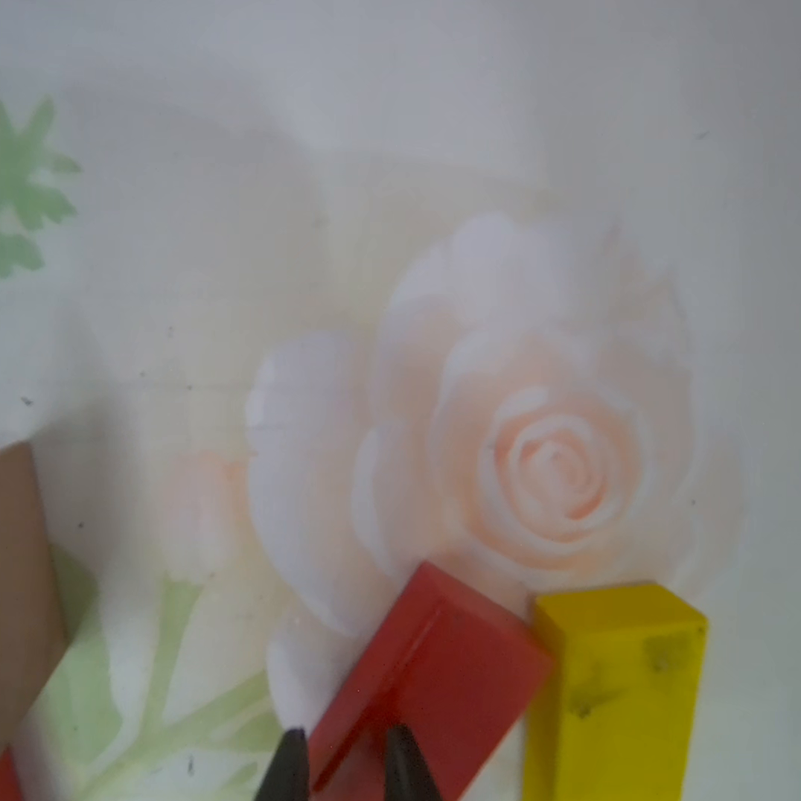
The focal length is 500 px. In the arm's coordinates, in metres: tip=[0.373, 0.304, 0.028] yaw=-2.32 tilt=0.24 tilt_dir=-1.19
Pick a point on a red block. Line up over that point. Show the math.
Red block: pixel (450, 674)
Where the gripper would land: (348, 748)
Error right in the image ≈ 0.019 m
Error up in the image ≈ 0.013 m
Image right, in the arm's axes = (cos(yaw), sin(yaw)) = (cos(-2.32), sin(-2.32)) = (-0.681, -0.732)
Image up, in the arm's axes = (-sin(yaw), cos(yaw)) = (0.732, -0.681)
Move = error right * image right + error up * image up = 0.019 * (-0.681, -0.732) + 0.013 * (0.732, -0.681) = (-0.003, -0.023) m
Target = tip + move = (0.373, 0.304) + (-0.003, -0.023) = (0.370, 0.281) m
Length of the move = sqrt((-0.003)^2 + (-0.023)^2) = 0.023 m
Lined up to begin with (within 0.02 m)? 0.023 >= 0.02, so no
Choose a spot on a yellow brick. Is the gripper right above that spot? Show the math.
Yellow brick: pixel (613, 711)
Where the gripper would land: (348, 748)
Error right in the image ≈ 0.053 m
Error up in the image ≈ 0.003 m
Image right, in the arm's axes = (cos(yaw), sin(yaw)) = (cos(-2.32), sin(-2.32)) = (-0.681, -0.732)
Image up, in the arm's axes = (-sin(yaw), cos(yaw)) = (0.732, -0.681)
Move = error right * image right + error up * image up = 0.053 * (-0.681, -0.732) + 0.003 * (0.732, -0.681) = (-0.034, -0.041) m
Target = tip + move = (0.373, 0.304) + (-0.034, -0.041) = (0.339, 0.263) m
Length of the move = sqrt((-0.034)^2 + (-0.041)^2) = 0.053 m
Lined up (within 0.02 m)? 0.053 >= 0.02, so no
